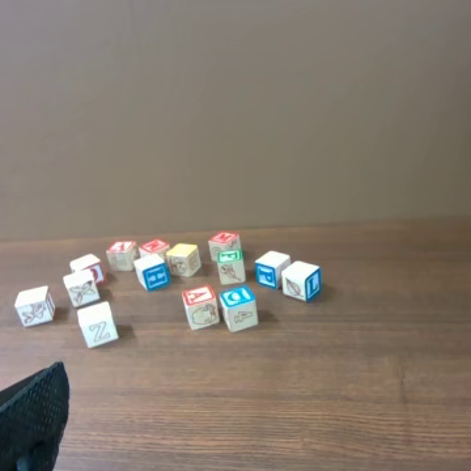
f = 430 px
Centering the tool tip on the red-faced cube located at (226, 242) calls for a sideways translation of 62 mm to the left.
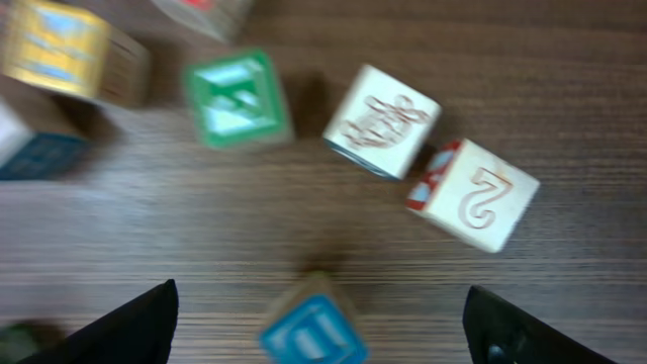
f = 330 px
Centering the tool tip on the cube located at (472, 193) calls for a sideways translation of 54 mm to the right.
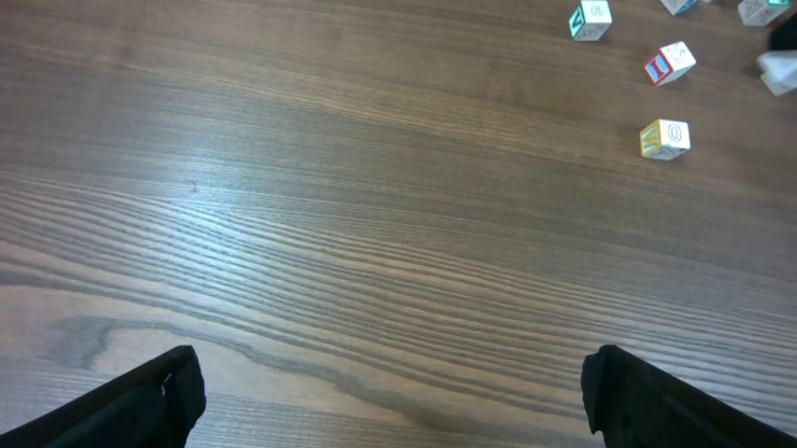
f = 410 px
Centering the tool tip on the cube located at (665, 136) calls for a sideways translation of 264 mm to the right.
